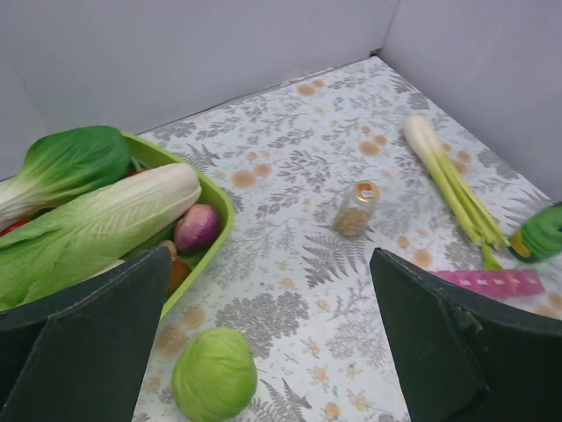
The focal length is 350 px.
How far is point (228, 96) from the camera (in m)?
0.719
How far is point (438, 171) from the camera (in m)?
0.633
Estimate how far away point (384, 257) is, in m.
0.135
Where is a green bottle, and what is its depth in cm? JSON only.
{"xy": [537, 241], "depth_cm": 53.2}
